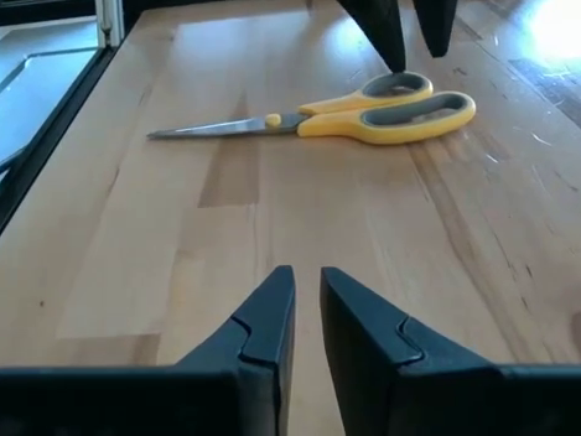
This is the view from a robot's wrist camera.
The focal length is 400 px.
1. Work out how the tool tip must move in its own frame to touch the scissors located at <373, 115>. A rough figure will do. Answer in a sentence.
Using the gripper's own axes, the move from the fingertips to the scissors located at <373, 115> is 5 centimeters to the right, 3 centimeters up and 14 centimeters forward.
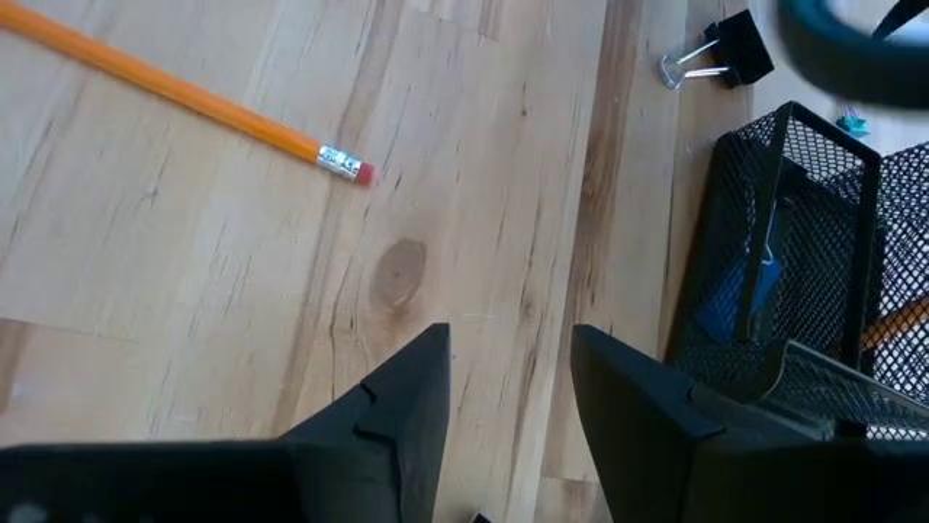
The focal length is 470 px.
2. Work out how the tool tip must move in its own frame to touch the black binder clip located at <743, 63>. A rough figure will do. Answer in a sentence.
Using the gripper's own axes, the move from the fingertips to the black binder clip located at <743, 63> is 12 centimeters to the right, 7 centimeters up and 15 centimeters forward.
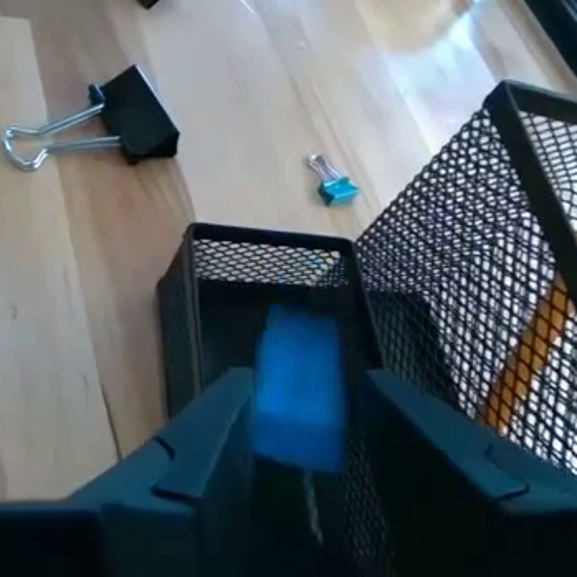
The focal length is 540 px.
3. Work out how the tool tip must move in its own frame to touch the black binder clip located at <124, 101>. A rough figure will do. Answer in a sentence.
Using the gripper's own axes, the move from the fingertips to the black binder clip located at <124, 101> is 6 centimeters to the left, 5 centimeters up and 11 centimeters forward.
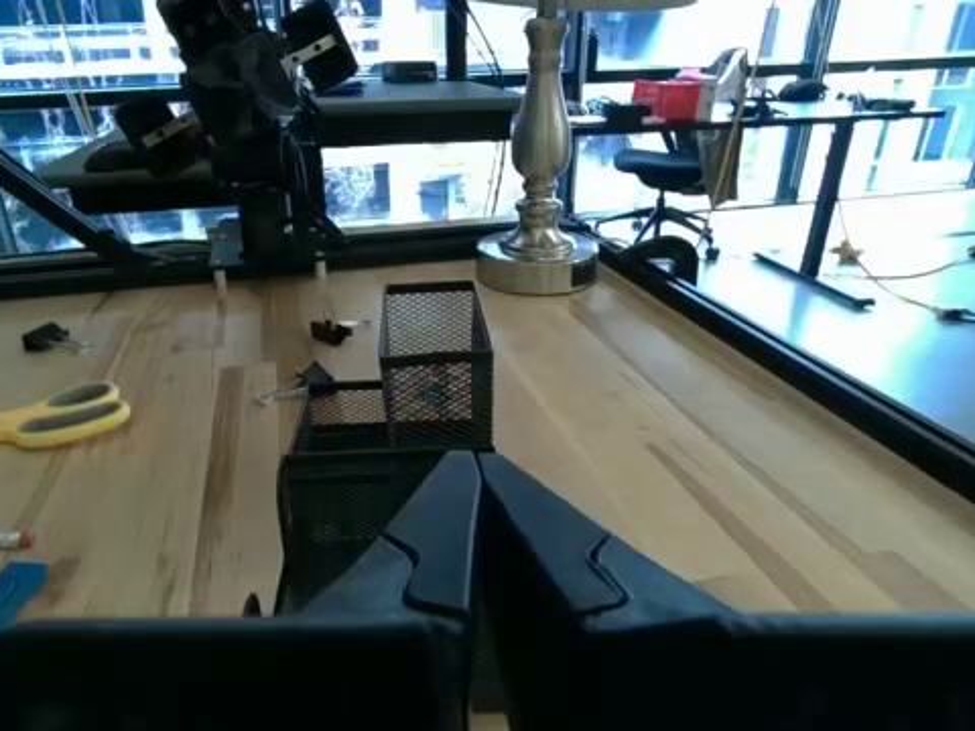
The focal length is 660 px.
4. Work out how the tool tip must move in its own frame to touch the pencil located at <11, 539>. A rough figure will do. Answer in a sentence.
Using the gripper's own axes, the move from the fingertips to the pencil located at <11, 539> is 22 centimeters to the left, 15 centimeters down and 19 centimeters forward.
